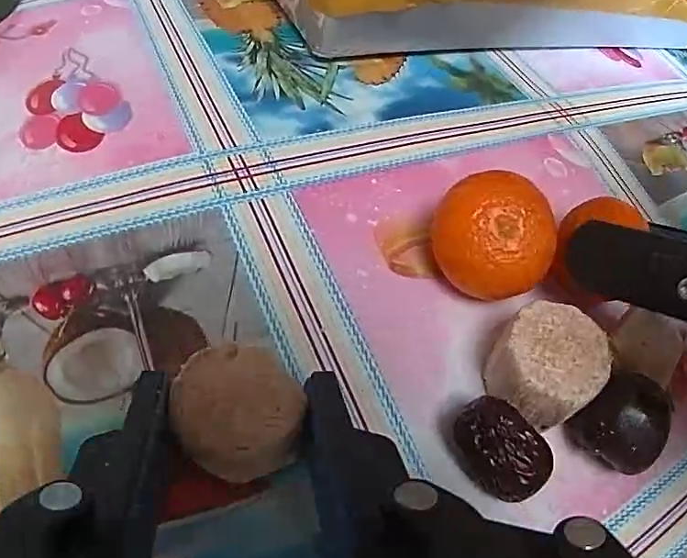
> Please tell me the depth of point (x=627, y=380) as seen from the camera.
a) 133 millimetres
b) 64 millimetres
a)
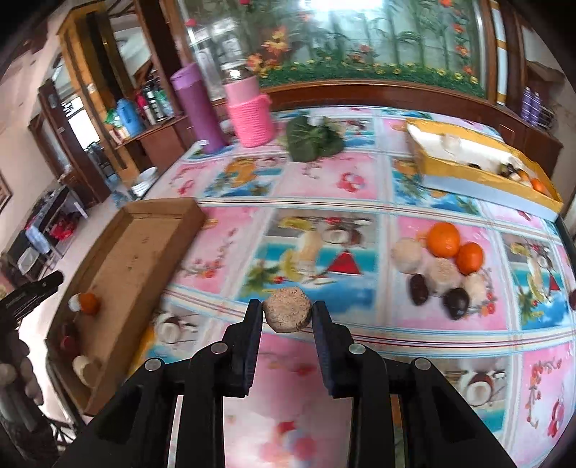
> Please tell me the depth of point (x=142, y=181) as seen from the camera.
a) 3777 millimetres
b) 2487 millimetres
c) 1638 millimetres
c)
